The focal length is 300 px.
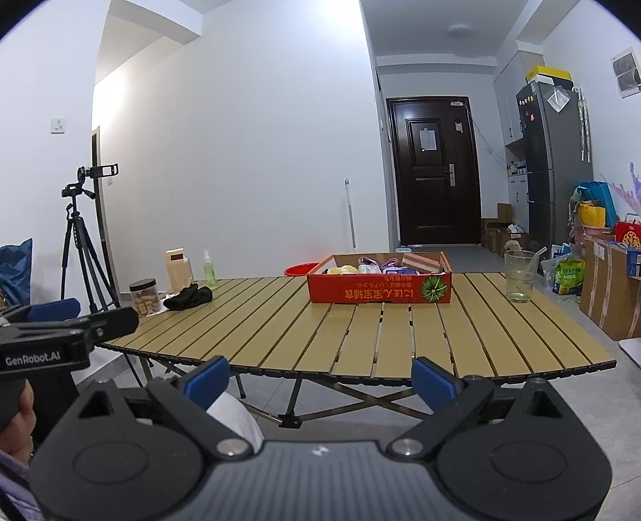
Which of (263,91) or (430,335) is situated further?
(263,91)

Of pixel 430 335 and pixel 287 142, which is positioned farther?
pixel 287 142

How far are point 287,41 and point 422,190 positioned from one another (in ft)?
9.28

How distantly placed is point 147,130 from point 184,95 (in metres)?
0.54

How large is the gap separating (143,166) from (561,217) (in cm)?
382.2

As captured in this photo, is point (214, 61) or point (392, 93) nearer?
point (214, 61)

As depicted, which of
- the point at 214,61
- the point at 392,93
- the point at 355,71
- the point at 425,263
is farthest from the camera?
the point at 392,93

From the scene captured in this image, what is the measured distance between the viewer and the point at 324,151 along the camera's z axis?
186.7 cm

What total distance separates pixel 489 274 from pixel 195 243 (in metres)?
2.27

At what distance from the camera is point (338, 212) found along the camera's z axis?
6.479 feet

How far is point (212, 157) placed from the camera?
2.09m

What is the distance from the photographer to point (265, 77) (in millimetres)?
1777

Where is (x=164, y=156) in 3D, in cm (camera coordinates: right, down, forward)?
(-139.9, -117.9, 219.6)

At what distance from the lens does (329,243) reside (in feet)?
6.77

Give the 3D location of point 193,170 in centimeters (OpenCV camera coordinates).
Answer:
(-106.6, -98.1, 216.6)

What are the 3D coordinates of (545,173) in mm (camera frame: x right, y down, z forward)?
(1936, -999, 1896)

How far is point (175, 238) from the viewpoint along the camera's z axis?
7.943ft

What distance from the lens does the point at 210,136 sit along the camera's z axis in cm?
203.4

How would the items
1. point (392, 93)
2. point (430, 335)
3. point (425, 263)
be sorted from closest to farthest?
1. point (430, 335)
2. point (425, 263)
3. point (392, 93)

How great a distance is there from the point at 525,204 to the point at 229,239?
337.2cm

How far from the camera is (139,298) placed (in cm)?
73.3

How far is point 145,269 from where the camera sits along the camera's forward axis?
2.66 meters

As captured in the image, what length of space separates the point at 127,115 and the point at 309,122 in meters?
2.04
